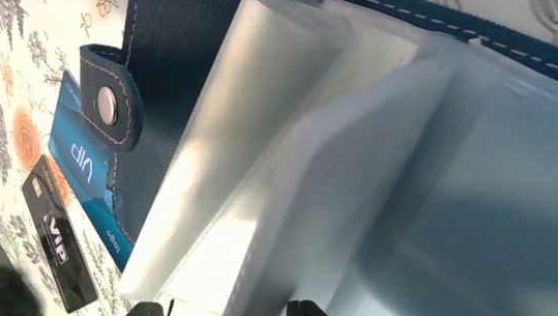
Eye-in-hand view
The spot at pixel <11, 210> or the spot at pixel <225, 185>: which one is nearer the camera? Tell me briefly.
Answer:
The spot at pixel <225, 185> is nearer.
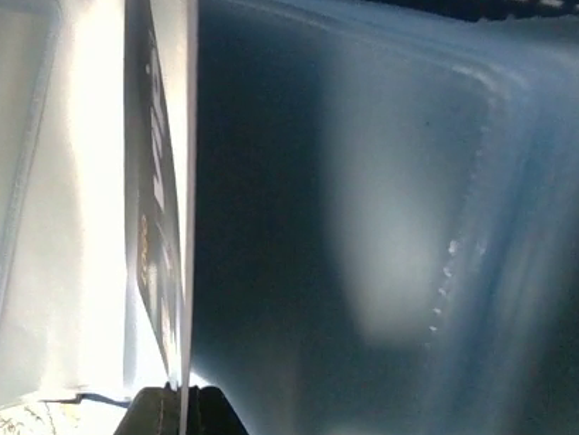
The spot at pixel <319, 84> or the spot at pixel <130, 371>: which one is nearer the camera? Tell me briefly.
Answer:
The spot at pixel <319, 84> is nearer.
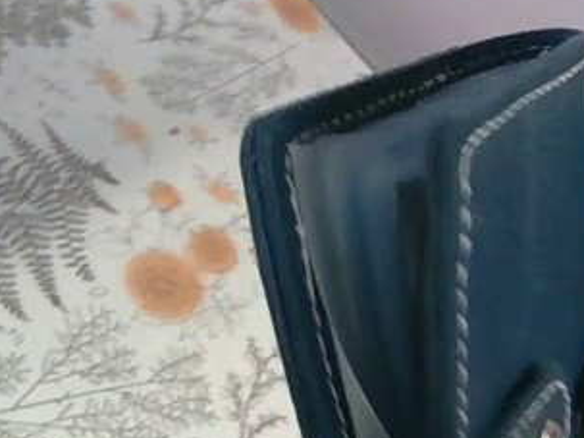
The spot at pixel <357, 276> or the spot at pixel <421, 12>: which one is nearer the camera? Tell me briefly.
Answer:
The spot at pixel <357, 276> is nearer.
